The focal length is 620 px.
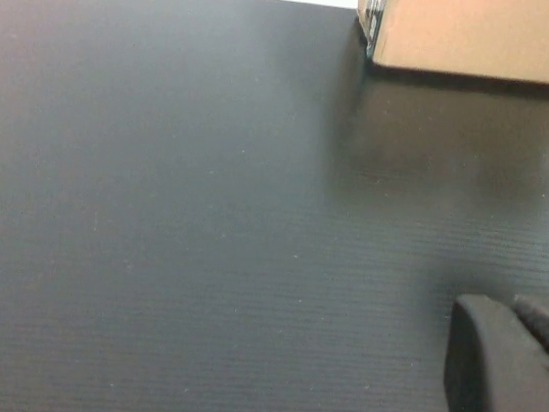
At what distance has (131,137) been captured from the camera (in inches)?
13.93

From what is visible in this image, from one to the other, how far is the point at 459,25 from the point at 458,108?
0.185ft

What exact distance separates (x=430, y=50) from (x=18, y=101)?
0.895 feet

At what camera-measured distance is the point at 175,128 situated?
1.202ft

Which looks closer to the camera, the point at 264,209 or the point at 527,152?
the point at 264,209

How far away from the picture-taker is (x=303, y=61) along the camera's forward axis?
451mm

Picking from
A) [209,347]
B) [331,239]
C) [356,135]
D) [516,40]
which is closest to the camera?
[209,347]

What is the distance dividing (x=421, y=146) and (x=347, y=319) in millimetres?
154

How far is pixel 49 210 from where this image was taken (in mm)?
300

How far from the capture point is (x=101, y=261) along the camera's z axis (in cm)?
27.9

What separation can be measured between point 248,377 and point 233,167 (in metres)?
0.136

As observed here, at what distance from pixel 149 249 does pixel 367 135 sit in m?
0.165

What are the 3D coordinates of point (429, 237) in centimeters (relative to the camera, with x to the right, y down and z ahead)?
(8.0, 1.6, 31.9)

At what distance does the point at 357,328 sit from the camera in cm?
26.8

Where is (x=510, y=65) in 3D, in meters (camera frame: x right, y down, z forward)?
(0.166, -0.099, 0.445)

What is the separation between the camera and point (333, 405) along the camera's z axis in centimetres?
23.8

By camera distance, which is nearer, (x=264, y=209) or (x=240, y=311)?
(x=240, y=311)

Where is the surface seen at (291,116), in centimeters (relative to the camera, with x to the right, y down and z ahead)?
(1.1, -5.7, 39.3)

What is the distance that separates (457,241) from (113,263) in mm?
171

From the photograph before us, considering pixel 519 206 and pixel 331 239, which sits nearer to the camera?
pixel 331 239

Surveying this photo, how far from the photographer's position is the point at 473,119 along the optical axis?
1.372 feet

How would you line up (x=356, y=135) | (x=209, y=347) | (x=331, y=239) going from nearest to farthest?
1. (x=209, y=347)
2. (x=331, y=239)
3. (x=356, y=135)

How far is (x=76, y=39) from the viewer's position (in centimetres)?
43.3
